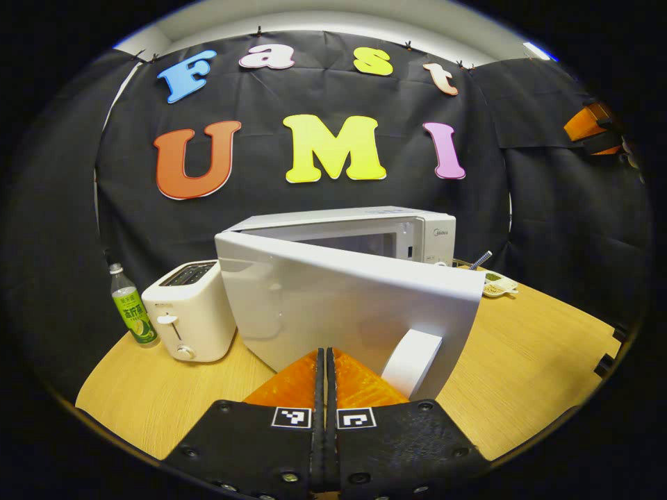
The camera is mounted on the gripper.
Prompt: I'm checking: the spot at pixel (243,167) further than 30 cm from the camera? Yes or no?
Response: Yes

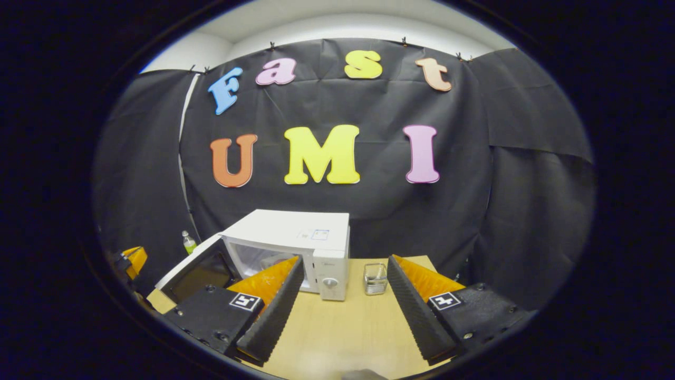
Prompt: I'm checking: the spot at pixel (419,77) further than 30 cm from the camera? Yes or no?
Response: Yes

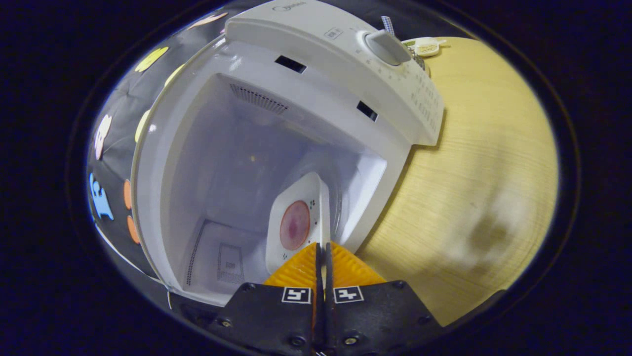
Prompt: I'm checking: the plate at (297,222) further than 50 cm from the camera? Yes or no?
Response: No

